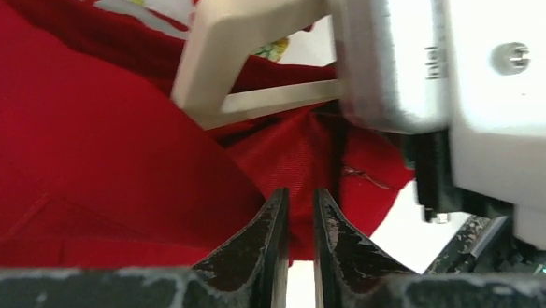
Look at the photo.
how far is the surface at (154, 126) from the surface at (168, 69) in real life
89 mm

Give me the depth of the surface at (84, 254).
214 mm

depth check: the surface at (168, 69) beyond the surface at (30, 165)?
Yes

